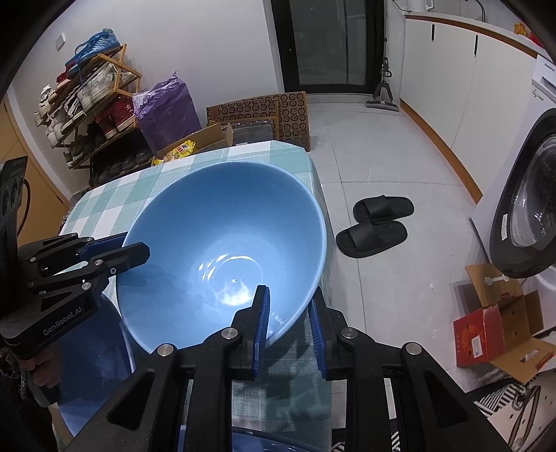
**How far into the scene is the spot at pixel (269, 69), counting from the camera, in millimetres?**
838 mm

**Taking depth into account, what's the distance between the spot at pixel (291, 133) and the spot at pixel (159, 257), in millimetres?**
1070 mm

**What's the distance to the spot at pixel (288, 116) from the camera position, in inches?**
39.3 in

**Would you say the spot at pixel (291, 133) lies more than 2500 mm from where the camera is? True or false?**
false

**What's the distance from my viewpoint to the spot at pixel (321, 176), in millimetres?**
1053 mm

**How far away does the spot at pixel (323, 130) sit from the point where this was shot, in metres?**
1.334 m

